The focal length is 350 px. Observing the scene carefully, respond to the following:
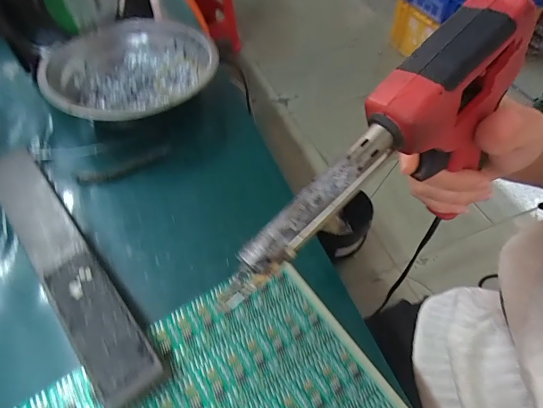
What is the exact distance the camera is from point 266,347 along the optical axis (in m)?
0.181

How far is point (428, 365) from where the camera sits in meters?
0.319

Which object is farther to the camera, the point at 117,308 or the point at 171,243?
the point at 171,243

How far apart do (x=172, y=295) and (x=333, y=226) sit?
0.875 meters

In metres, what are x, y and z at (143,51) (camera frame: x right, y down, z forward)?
(-0.116, -0.137, 0.327)

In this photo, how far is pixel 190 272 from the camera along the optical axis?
0.208 meters

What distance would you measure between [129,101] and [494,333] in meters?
0.374

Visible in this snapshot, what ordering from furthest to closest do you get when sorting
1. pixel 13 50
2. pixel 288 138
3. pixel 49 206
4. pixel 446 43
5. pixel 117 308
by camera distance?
pixel 288 138 > pixel 13 50 > pixel 49 206 > pixel 117 308 > pixel 446 43

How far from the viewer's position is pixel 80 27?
1.009ft

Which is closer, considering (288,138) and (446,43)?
(446,43)

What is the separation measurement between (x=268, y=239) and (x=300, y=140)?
4.053ft

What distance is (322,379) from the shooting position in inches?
6.73

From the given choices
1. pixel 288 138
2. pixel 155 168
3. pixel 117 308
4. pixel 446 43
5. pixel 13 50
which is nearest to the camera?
pixel 446 43

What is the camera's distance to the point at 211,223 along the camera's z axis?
229 millimetres

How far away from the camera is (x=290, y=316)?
19.1 cm

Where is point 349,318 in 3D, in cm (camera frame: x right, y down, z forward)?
(4.4, 6.5, 19.2)

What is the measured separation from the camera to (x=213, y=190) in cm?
24.8

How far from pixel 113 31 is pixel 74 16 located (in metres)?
0.030

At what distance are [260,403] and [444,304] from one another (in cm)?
27.7

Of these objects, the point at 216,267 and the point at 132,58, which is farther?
the point at 132,58

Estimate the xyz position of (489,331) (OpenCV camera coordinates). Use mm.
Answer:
(196, 114, 301)

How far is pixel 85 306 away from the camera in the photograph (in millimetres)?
175

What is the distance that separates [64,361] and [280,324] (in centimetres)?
11.1
